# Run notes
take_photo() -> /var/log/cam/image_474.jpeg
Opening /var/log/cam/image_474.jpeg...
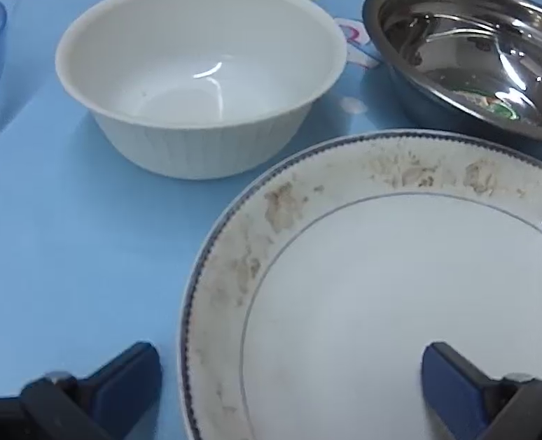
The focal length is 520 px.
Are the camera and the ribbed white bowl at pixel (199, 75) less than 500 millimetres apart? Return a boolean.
True
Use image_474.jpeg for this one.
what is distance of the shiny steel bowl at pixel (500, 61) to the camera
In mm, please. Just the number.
249
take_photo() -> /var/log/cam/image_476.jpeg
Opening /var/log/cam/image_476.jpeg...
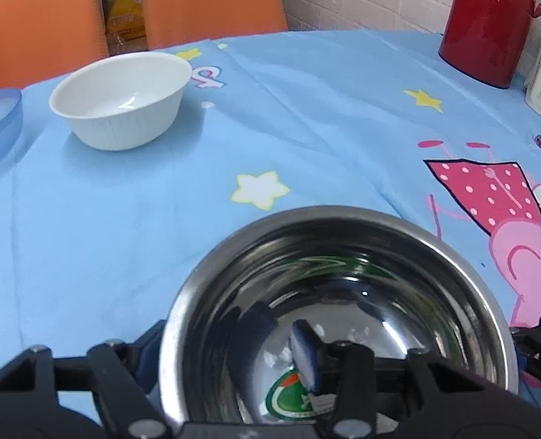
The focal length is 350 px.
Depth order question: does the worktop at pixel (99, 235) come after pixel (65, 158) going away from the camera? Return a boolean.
False
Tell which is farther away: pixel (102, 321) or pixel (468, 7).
pixel (468, 7)
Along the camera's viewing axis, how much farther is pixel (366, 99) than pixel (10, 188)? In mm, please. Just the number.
114
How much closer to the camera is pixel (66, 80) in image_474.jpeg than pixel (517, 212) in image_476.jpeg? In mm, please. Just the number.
70
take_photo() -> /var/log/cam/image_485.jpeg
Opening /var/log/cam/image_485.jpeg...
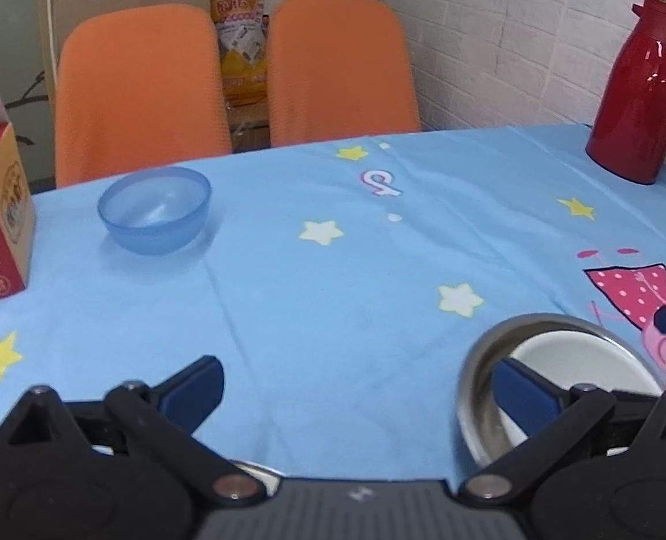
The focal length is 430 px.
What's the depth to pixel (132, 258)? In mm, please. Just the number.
332
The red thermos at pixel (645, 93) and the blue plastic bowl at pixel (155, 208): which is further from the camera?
red thermos
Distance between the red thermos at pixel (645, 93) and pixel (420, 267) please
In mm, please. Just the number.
466
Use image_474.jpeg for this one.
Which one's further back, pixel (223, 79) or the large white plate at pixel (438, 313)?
pixel (223, 79)
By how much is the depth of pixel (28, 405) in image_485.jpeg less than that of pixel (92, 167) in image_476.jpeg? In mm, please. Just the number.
162
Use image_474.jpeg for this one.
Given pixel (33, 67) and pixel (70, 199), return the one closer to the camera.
pixel (70, 199)
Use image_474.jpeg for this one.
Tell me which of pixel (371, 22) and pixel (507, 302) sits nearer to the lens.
pixel (507, 302)
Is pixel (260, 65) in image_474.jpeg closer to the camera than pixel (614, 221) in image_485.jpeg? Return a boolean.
True
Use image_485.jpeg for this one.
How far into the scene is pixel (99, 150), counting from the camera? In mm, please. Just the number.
739
